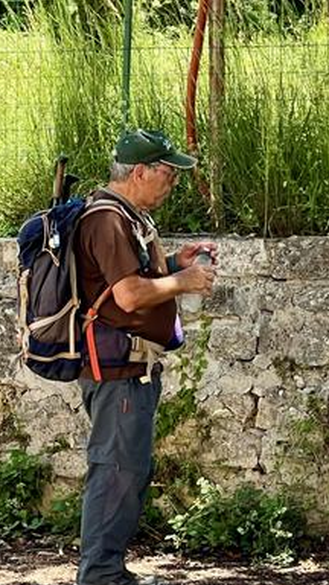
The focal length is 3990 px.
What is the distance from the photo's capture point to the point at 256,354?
17937 millimetres

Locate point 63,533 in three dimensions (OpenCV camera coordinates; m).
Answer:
(-0.47, 1.12, 18.45)

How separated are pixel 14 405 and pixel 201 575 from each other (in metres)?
2.27

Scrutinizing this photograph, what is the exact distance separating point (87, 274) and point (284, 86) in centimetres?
349

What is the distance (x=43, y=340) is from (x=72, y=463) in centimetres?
331

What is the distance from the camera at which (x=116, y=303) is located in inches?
603

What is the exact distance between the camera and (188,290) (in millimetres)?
15141

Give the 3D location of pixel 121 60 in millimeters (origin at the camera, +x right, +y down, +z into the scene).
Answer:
(-214, -1146, 19710)

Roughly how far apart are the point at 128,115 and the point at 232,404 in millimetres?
1961

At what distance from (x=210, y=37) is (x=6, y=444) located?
218cm

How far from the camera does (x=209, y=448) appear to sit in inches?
715

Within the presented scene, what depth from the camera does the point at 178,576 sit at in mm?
16930

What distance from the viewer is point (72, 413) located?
18.7 metres

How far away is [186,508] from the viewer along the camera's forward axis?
18182mm

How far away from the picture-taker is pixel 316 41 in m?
18.9

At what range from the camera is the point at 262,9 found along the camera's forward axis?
1923cm

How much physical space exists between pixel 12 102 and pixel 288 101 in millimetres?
1933

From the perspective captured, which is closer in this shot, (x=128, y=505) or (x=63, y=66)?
(x=128, y=505)

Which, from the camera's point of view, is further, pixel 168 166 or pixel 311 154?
pixel 311 154

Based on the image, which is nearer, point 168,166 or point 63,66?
point 168,166

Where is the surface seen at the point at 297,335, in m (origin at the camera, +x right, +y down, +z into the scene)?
(0.59, 0.19, 17.75)
